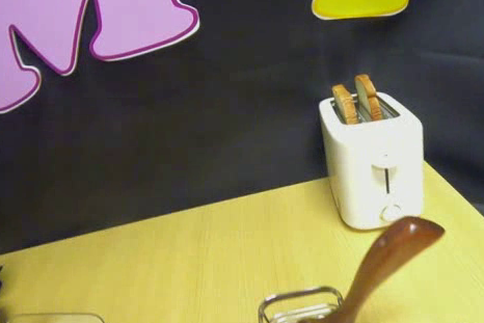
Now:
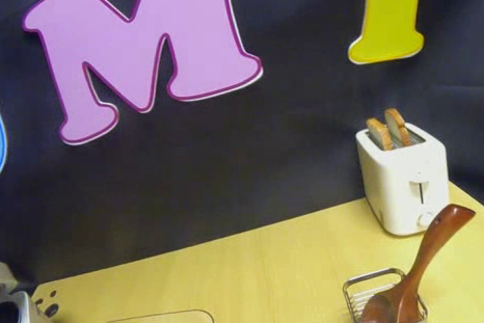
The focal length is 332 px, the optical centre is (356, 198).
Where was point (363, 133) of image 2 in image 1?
[326, 102]
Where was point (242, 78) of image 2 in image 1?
[175, 32]
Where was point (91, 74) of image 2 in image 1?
[16, 37]
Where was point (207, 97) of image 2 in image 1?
[133, 55]
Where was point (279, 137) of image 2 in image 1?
[224, 104]
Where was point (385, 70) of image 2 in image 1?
[359, 28]
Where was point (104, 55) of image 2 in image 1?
[29, 16]
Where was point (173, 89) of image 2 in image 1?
[97, 48]
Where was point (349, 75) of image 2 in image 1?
[313, 32]
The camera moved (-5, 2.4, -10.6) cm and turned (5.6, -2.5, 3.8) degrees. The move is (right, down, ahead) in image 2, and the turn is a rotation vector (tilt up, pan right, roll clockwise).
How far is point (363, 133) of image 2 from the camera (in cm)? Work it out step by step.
Match in image 1: (326, 102)
Lens distortion: too large to triangulate
Estimated depth ≈ 64.8 cm
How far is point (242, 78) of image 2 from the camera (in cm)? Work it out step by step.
Match in image 1: (175, 32)
Lens distortion: too large to triangulate
Estimated depth ≈ 46.9 cm
